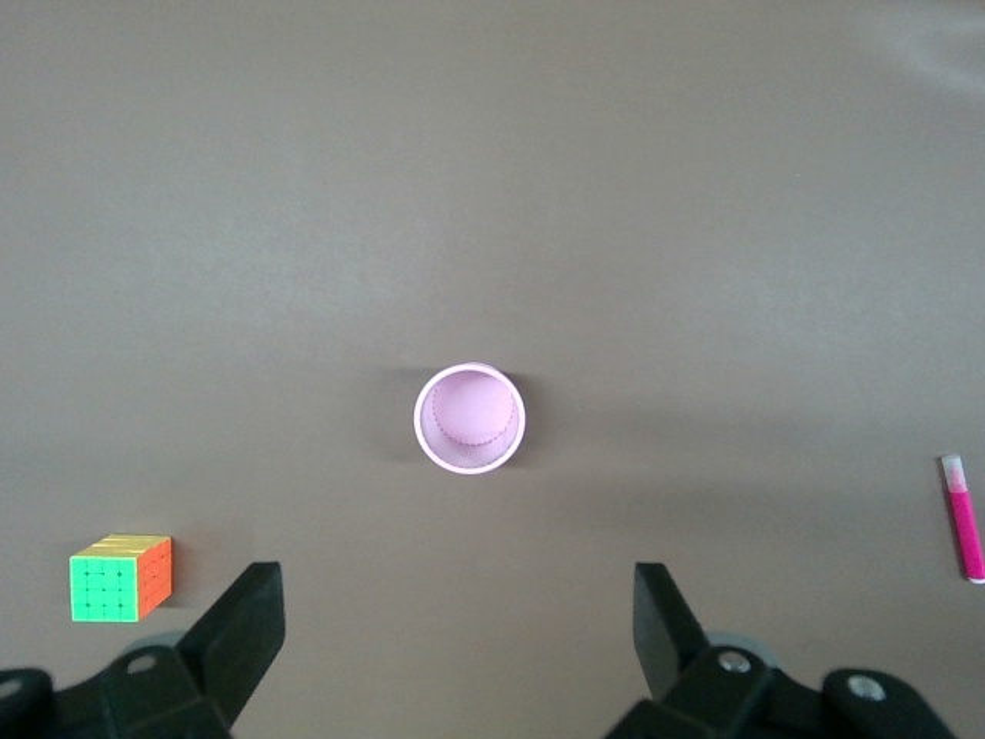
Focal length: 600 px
Query: Along the approach direction, how far is the pink cup at column 470, row 417 past the fingertips? Use inches.
Result: 16.3 inches
